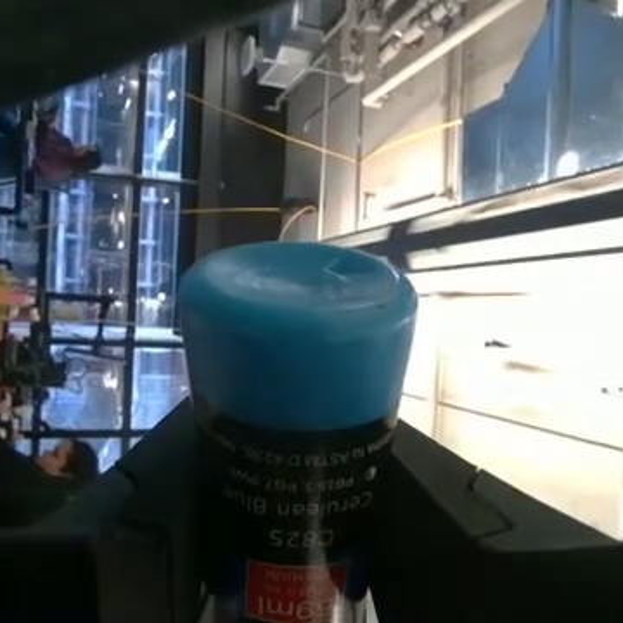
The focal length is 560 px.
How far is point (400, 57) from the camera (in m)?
3.288
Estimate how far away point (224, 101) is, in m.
4.420
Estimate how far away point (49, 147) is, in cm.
362.7
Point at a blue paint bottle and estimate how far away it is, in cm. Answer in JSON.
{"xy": [298, 308], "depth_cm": 7.2}
